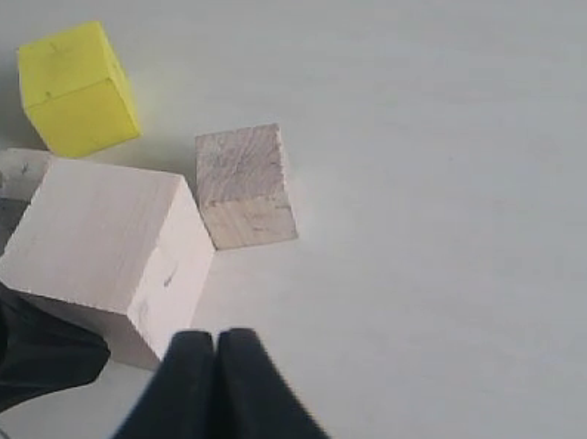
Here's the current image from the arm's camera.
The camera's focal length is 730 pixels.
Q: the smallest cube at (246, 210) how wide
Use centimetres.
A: 5.0 cm
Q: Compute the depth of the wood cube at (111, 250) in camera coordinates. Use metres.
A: 0.360 m
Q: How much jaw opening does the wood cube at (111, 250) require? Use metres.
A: 0.110 m
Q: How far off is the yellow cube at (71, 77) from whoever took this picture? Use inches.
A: 18.3 in
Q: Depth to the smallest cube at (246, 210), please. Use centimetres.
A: 40.6 cm
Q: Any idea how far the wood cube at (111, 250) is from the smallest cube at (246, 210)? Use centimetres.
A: 8.5 cm
